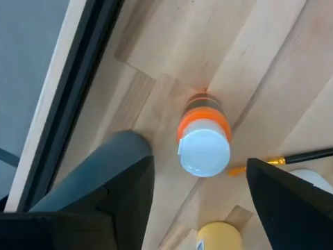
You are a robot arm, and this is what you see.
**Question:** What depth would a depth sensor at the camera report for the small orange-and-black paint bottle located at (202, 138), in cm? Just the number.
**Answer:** 11.2

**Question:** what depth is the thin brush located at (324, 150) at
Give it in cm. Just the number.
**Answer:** 20.0

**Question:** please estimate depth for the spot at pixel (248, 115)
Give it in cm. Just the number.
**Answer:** 20.3

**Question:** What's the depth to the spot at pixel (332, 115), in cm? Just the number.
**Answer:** 19.1

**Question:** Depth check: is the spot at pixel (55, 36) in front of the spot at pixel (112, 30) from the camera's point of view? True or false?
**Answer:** False

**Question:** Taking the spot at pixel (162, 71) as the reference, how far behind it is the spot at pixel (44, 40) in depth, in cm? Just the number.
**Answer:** 88.4

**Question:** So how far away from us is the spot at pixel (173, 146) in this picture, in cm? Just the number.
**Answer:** 22.3

